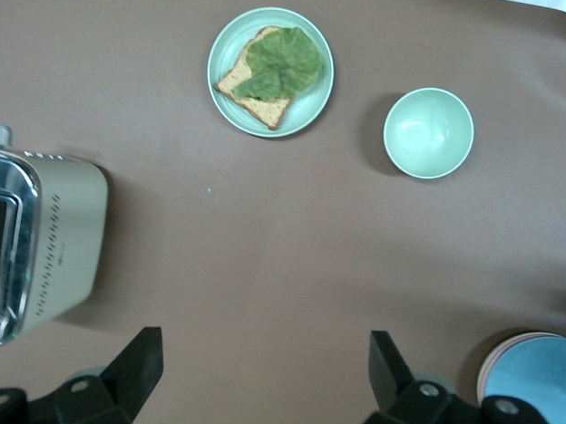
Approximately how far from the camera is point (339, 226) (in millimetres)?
593

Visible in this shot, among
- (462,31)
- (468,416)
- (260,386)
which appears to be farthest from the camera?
(260,386)

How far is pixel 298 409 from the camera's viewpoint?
620 mm

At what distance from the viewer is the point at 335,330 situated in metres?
0.607

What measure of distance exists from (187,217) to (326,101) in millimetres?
300

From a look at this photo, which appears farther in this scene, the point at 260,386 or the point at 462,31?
the point at 260,386

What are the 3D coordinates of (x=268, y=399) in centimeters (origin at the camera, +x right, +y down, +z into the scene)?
(-2.7, 33.5, 62.2)

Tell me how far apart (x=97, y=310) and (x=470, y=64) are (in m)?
0.758

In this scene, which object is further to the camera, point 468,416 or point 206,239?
point 206,239

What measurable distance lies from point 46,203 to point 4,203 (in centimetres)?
4.5

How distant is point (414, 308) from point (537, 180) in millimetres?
295

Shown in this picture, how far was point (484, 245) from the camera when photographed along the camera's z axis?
0.585 metres

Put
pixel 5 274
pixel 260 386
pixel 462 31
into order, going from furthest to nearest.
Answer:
pixel 260 386
pixel 462 31
pixel 5 274

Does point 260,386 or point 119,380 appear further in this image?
point 260,386

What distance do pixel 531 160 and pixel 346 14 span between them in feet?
1.273

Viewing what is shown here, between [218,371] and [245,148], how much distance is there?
0.397 meters

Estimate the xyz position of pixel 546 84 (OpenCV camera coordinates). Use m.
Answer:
(0.427, -0.207, 0.561)

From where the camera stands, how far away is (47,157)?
0.510m

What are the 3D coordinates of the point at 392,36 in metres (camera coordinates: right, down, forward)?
(0.177, -0.284, 0.565)

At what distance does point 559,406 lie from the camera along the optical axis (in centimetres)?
57.7

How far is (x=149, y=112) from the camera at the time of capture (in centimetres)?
59.1

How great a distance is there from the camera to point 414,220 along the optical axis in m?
0.587

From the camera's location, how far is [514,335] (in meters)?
0.594
